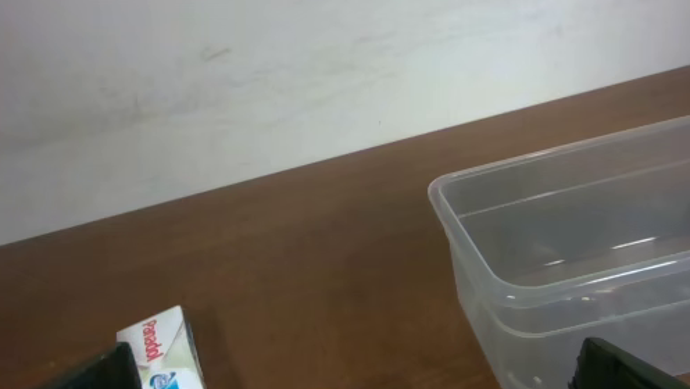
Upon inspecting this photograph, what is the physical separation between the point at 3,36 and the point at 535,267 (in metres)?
0.61

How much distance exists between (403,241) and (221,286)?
0.580 ft

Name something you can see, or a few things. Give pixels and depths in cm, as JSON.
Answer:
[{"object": "white medicine box", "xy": [168, 385], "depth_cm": 29.1}]

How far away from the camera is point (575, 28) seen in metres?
0.61

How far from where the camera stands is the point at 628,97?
1.972ft

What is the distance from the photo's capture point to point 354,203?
0.51 m

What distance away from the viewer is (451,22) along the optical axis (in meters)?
0.58

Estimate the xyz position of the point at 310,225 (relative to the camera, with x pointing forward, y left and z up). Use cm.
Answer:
(48.8, 3.7, -3.4)

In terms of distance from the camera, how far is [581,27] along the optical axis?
60.9 centimetres

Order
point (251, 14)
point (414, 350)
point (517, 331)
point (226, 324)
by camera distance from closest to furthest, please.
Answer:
point (517, 331) < point (414, 350) < point (226, 324) < point (251, 14)

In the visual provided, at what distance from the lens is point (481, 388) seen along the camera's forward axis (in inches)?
10.68

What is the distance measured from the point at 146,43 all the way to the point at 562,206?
48.8 cm

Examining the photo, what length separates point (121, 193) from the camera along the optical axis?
0.62m

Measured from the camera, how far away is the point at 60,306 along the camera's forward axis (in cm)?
45.6

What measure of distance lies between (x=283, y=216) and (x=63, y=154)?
306 mm

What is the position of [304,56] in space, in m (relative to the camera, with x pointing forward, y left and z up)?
(0.576, 0.050, 0.174)

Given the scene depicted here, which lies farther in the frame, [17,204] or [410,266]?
[17,204]

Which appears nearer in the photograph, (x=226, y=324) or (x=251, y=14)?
(x=226, y=324)
